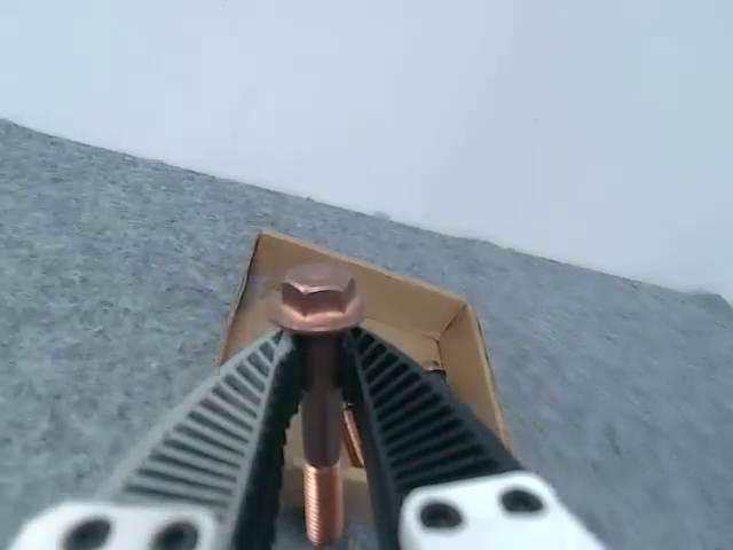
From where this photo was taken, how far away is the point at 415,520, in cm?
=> It's 7.2 cm away.
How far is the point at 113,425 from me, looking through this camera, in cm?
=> 23.6 cm from the camera.
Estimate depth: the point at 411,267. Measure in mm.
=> Close to 451 mm.
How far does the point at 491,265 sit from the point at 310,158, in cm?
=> Around 20.7 cm, point to point.
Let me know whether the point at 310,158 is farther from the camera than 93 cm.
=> No
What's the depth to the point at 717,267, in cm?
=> I'd say 64.6 cm.
